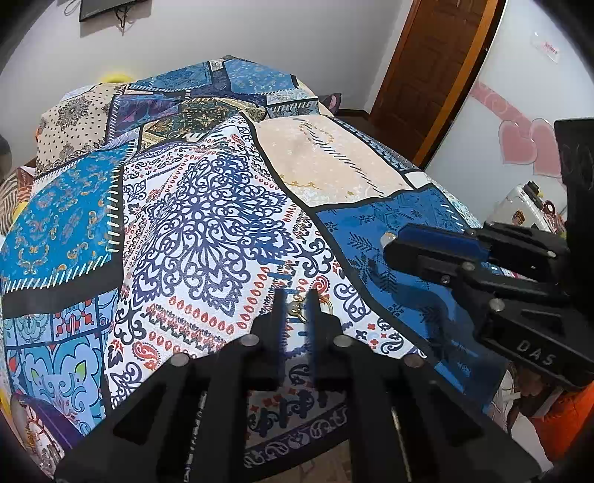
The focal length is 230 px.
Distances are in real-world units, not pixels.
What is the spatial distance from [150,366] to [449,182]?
4.280ft

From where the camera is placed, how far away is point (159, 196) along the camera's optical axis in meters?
0.178

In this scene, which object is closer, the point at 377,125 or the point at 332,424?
the point at 332,424

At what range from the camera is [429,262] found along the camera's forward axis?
9.9 centimetres

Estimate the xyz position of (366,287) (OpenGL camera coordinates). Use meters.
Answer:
(0.044, -0.030, -0.139)

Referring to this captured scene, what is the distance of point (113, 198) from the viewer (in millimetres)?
178

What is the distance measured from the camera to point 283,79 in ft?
1.865

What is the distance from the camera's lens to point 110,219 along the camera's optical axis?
170 millimetres

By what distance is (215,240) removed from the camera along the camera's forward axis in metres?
0.135

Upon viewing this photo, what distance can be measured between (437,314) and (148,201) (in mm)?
261

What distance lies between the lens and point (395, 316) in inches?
4.79

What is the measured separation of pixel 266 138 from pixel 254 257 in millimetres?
164

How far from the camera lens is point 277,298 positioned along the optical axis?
4.41 inches

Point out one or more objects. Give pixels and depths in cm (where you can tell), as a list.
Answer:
- brown wooden door [430, 74]: 116.8 cm
- gold hoop earring [300, 306]

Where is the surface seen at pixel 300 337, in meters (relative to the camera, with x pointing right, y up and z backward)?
(0.002, -0.052, -0.114)

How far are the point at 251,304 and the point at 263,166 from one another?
133mm

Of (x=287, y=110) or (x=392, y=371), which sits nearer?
(x=392, y=371)

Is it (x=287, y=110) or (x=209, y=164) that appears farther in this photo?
(x=287, y=110)
